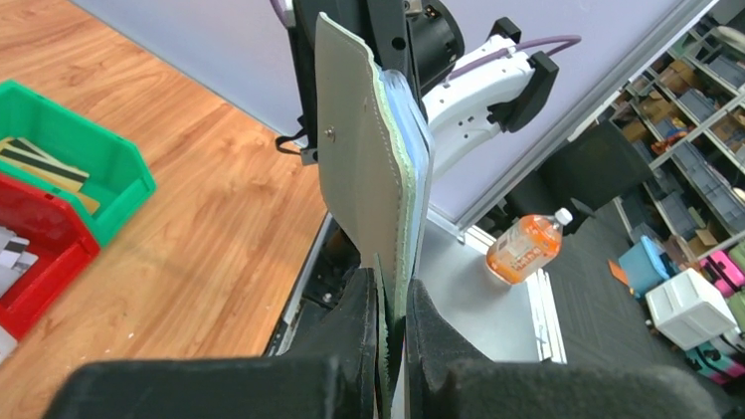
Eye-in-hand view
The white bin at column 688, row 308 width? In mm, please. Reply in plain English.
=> Just about 534mm.
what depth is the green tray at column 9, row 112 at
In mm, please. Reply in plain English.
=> Its depth is about 484mm.
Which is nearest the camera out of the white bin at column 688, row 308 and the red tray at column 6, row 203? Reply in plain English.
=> Closer: the red tray
